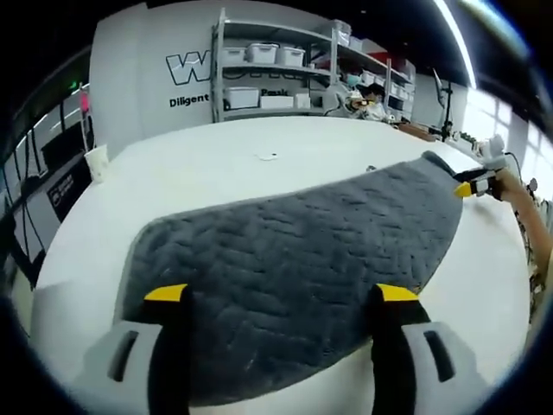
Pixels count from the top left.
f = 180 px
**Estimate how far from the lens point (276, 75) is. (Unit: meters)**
2.192 meters

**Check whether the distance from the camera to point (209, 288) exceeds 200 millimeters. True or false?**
False

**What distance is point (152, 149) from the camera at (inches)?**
18.7 inches

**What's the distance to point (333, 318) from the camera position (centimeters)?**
9.4 centimeters

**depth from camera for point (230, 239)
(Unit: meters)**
0.155 meters

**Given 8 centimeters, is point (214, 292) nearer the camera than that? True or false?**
False

